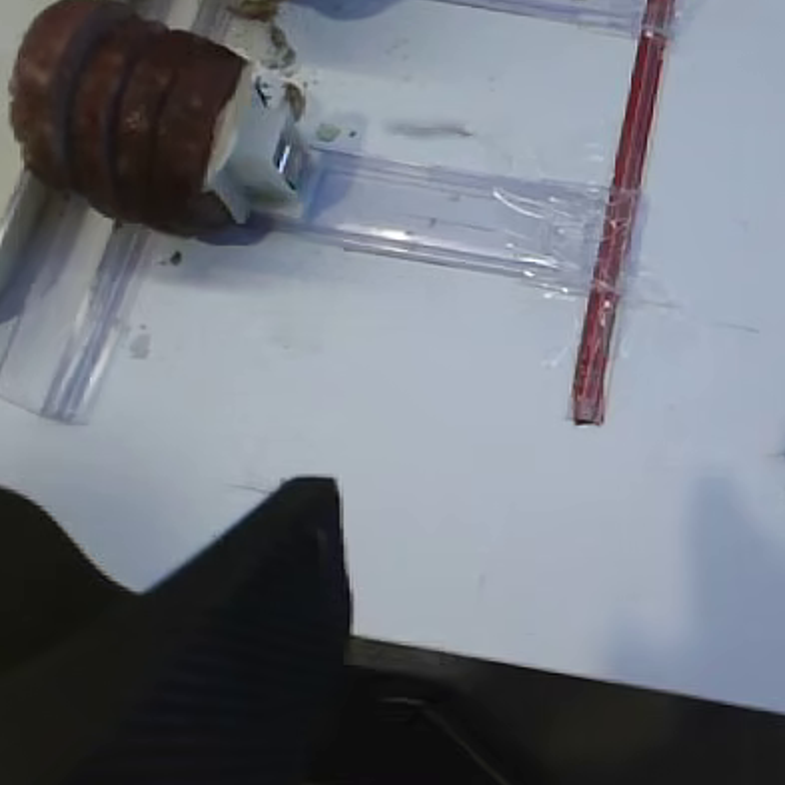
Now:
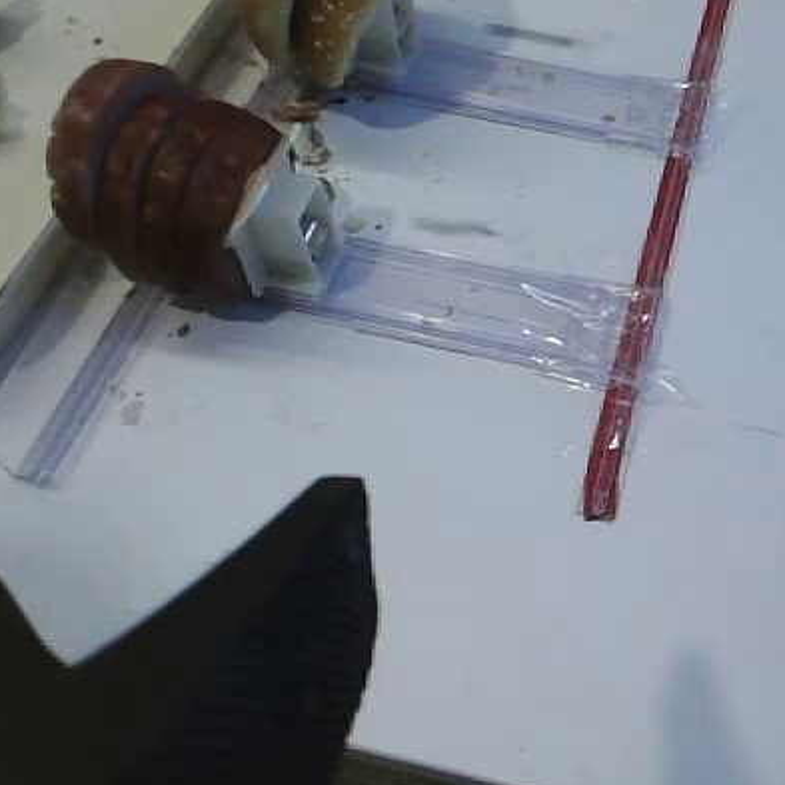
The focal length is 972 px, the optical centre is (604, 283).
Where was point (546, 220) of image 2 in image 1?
[520, 117]
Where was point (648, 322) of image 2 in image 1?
[626, 226]
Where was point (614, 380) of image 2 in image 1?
[595, 288]
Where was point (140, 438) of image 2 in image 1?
[150, 371]
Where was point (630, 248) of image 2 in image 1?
[606, 143]
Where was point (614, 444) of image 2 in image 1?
[598, 351]
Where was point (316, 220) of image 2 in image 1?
[289, 145]
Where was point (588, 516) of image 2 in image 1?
[577, 421]
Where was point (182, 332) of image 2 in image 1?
[174, 260]
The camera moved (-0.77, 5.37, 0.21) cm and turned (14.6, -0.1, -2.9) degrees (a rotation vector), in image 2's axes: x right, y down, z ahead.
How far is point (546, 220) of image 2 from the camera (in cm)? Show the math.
Match in image 1: (520, 117)
Lens distortion: small
Corrected for the turn = (520, 117) rotated by (-14.6, 0.1, 2.9) degrees = (525, 362)
Parallax in y = 362 − 220 = 142 px
Pixels from centre = 362 − 283 = 79 px
Depth = (focal length × move down − pixels from centre × move ahead) ÷ parallax = (972 × 5.37 − 79 × 0.21) ÷ 142 = (5219.64 − 16.59) ÷ 142 = 5203.05 ÷ 142 = 36.6 cm
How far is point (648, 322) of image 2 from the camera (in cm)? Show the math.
Match in image 1: (626, 226)
Lens distortion: small
Corrected for the turn = (626, 226) rotated by (-14.6, 0.1, 2.9) degrees = (625, 477)
Parallax in y = 477 − 322 = 155 px
Pixels from centre = 477 − 283 = 194 px
Depth = (focal length × move down − pixels from centre × move ahead) ÷ parallax = (972 × 5.37 − 194 × 0.21) ÷ 155 = (5219.64 − 40.74) ÷ 155 = 5178.9 ÷ 155 = 33.4 cm
